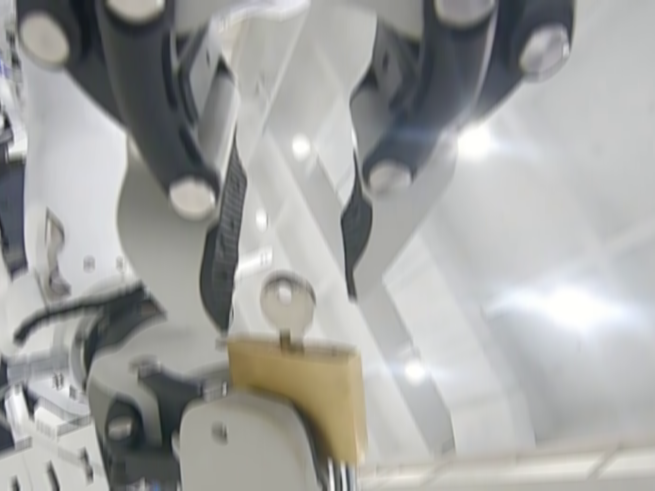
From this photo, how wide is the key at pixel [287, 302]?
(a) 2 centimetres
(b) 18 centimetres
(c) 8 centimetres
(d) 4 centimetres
a
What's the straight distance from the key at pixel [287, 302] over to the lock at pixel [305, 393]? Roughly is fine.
3 centimetres
